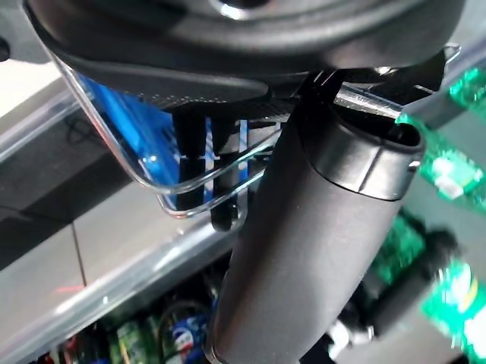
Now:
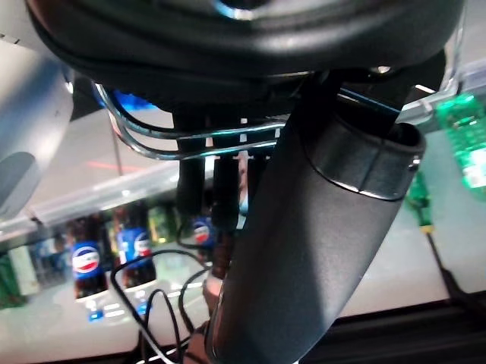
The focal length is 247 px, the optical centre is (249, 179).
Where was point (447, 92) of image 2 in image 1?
hidden
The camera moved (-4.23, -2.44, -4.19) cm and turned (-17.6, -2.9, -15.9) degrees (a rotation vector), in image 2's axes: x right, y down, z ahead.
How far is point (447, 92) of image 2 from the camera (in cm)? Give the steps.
In image 1: hidden, so can't triangulate
Estimated depth ≈ 40.0 cm
